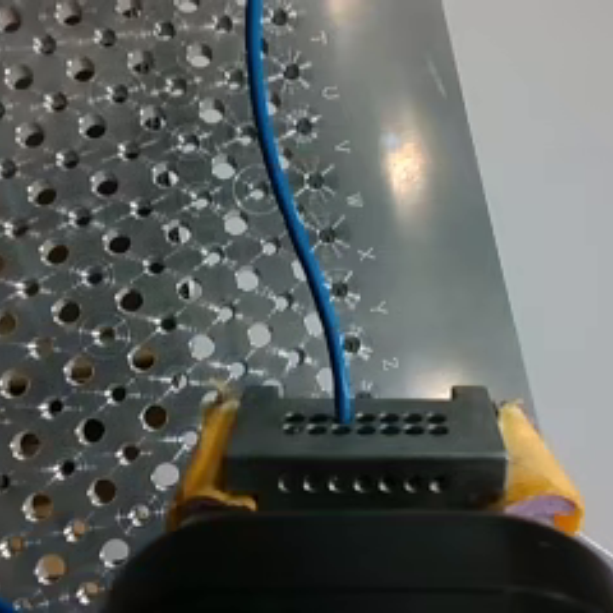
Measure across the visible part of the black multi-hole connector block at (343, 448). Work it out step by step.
Actual size ~ 4.0 cm
Endpoints: (228, 448), (504, 448)
Apparent size = 504 - 228 = 276 px
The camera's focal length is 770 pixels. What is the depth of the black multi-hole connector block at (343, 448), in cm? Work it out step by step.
Depth = focal length * actual size / apparent size = 770 * 4.0 / 276 = 11.2 cm
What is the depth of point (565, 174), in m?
0.303
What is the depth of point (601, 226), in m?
0.305
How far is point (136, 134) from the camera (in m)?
0.262
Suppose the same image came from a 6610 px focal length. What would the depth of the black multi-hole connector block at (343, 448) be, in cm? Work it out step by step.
Depth = focal length * actual size / apparent size = 6610 * 4.0 / 276 = 95.8 cm
